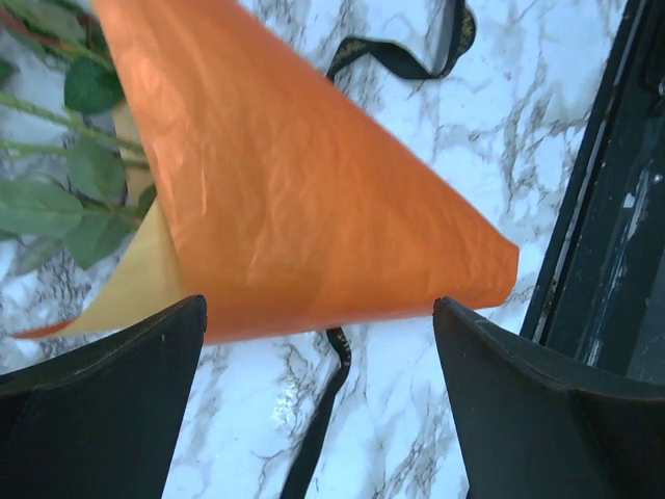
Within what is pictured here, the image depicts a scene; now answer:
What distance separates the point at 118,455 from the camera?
9.1 cm

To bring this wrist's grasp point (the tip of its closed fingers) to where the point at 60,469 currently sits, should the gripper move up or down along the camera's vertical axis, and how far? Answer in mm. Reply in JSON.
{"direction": "down", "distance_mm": 20}

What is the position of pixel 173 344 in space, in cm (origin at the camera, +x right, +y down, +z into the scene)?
(-4.8, 2.7, 12.0)

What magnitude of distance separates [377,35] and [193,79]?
0.216m

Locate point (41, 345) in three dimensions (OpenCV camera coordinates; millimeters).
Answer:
(-200, 62, 273)

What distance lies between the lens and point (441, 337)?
142 millimetres

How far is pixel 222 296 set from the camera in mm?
182

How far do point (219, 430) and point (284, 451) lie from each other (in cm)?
5.7

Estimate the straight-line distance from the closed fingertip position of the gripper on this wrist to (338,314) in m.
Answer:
0.085

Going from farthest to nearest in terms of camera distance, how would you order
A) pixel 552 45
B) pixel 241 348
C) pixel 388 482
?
pixel 552 45 > pixel 388 482 > pixel 241 348

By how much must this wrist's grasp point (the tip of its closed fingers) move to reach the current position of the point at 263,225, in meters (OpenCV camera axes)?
(-0.027, -0.032, 0.040)

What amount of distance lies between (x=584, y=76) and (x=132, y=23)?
1.396 ft

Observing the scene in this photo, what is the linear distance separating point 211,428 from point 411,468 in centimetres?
18.9

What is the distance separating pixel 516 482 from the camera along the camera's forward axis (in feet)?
0.276

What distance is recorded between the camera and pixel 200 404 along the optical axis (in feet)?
1.018

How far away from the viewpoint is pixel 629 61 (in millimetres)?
428

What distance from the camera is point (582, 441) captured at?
61 mm

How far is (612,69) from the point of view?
421mm

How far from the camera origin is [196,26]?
18.0 cm

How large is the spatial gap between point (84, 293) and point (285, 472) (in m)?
0.211

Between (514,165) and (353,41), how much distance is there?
7.52 inches

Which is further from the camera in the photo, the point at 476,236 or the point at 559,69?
the point at 559,69

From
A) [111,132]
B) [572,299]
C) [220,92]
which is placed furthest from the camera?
[572,299]

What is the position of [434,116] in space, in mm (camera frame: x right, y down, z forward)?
(88, -121, 357)

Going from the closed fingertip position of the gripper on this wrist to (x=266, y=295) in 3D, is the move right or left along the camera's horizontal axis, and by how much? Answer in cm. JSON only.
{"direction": "left", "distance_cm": 2.7}

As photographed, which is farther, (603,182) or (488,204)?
(603,182)

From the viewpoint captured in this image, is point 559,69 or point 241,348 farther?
point 559,69
